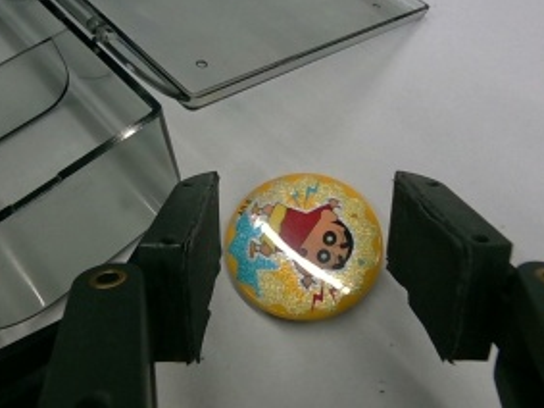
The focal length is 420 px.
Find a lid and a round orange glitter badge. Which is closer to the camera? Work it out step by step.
Lid: pixel (212, 18), depth ≈ 16.9 cm
Round orange glitter badge: pixel (302, 231), depth ≈ 11.7 cm
Depths: 11.7 < 16.9
Closer to the camera: round orange glitter badge
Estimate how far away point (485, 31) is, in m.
0.168
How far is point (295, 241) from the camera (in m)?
0.116
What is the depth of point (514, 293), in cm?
6.2
